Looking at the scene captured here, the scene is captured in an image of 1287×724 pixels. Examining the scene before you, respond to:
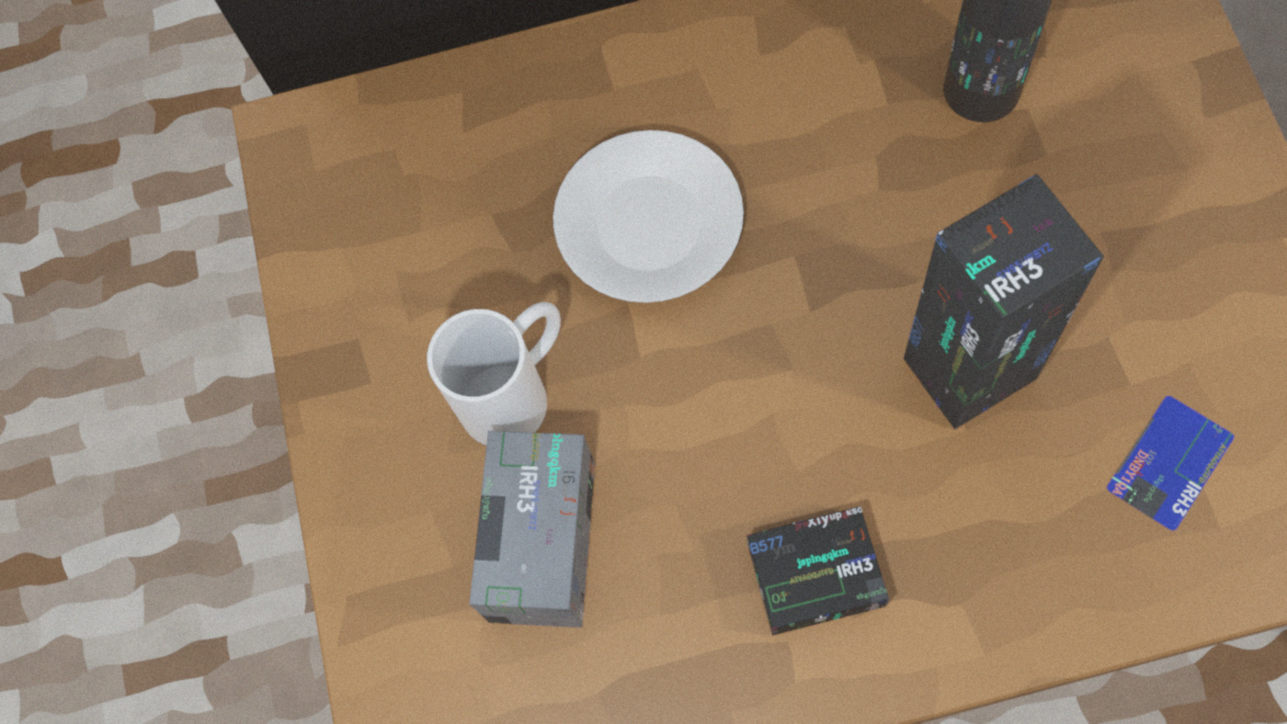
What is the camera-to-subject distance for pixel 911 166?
1.093 m

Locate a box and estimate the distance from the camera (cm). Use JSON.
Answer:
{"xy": [816, 571], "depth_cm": 96.4}

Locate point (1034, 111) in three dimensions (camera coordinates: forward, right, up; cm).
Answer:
(110.2, 30.5, 19.5)

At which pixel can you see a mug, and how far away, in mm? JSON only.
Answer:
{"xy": [487, 365], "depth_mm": 1053}

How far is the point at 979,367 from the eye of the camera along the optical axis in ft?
2.945

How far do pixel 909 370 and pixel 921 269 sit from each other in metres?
0.082

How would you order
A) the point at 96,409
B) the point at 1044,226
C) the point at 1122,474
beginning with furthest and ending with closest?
the point at 96,409, the point at 1122,474, the point at 1044,226

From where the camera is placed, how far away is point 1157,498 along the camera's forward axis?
0.989 meters

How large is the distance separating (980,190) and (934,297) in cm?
21.2

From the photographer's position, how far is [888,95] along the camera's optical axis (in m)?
1.117

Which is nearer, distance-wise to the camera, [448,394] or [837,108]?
[448,394]

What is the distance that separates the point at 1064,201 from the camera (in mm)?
1073

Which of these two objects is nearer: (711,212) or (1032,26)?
(1032,26)

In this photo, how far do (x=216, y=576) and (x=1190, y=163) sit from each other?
1.246 meters

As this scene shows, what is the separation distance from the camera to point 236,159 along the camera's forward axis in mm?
1969

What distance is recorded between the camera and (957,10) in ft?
3.735

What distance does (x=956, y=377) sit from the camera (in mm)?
949

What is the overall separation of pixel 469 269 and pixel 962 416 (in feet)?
1.274

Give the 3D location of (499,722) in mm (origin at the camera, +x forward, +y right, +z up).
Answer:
(972, -99, -248)
